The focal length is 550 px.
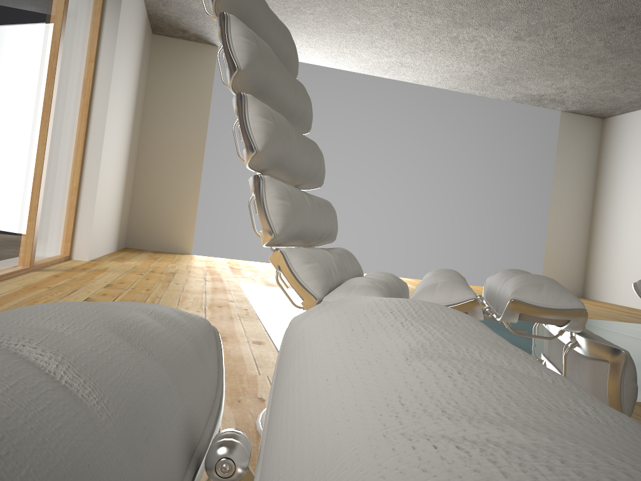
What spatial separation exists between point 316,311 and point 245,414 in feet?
3.32

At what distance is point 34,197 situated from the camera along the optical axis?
320cm

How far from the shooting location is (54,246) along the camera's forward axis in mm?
3785

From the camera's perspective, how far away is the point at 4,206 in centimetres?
273

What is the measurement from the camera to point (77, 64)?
379cm

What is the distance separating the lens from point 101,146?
13.9ft

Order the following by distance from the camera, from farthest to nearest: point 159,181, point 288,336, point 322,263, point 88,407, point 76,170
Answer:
1. point 159,181
2. point 76,170
3. point 322,263
4. point 288,336
5. point 88,407

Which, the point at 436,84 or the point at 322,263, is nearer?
the point at 322,263

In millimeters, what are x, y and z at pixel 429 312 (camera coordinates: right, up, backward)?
(47, -39, -242)

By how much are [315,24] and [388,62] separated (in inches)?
48.4

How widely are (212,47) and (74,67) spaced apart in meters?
2.95

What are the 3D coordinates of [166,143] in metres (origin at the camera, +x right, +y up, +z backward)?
(-1.76, 0.92, -6.36)

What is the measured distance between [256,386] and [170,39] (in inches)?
225

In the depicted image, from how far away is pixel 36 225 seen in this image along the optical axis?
3229 mm

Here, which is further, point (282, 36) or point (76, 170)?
point (76, 170)

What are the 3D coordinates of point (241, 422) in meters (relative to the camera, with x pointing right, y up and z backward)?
(-0.17, -0.43, -1.19)

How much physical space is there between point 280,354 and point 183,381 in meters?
0.09

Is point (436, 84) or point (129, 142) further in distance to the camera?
point (436, 84)

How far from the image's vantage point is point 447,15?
4850 millimetres

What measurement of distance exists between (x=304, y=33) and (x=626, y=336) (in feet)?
13.2

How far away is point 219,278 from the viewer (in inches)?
164

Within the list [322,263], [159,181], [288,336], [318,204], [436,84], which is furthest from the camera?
[436,84]

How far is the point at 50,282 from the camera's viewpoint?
2.90 meters
